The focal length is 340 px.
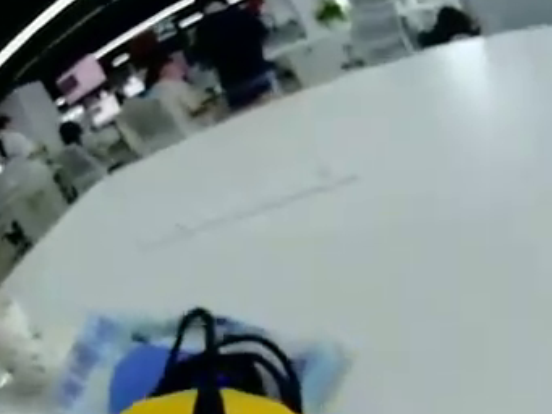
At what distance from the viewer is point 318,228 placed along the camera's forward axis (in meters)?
0.317

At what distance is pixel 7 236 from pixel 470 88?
502.9 cm

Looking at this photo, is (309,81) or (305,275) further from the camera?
(309,81)

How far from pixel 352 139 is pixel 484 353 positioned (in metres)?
0.356

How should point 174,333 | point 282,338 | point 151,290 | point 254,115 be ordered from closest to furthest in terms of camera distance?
point 282,338 < point 174,333 < point 151,290 < point 254,115

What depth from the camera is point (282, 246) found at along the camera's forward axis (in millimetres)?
314

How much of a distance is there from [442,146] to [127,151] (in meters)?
3.016

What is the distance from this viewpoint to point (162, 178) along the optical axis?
69.2cm

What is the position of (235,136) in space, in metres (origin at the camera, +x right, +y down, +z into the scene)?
(-0.084, -0.154, 0.740)

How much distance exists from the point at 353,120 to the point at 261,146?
0.168 metres

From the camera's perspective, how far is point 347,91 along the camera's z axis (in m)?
0.708

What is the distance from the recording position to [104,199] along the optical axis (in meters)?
0.772

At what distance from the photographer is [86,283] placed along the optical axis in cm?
40.3

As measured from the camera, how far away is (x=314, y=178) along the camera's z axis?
410 millimetres

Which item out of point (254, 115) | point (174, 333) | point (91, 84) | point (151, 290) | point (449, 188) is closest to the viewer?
point (174, 333)

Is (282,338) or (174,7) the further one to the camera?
(174,7)

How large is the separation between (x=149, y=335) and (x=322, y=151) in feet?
1.092

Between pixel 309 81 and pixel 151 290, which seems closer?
pixel 151 290

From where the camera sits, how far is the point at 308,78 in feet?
9.449

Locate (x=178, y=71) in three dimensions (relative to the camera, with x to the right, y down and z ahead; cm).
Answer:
(-71.6, -108.5, 250.5)

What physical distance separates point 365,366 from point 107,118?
3.568 m

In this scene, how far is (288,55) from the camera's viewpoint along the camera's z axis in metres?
2.797

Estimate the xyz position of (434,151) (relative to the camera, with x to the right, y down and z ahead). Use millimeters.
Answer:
(181, -65, 357)
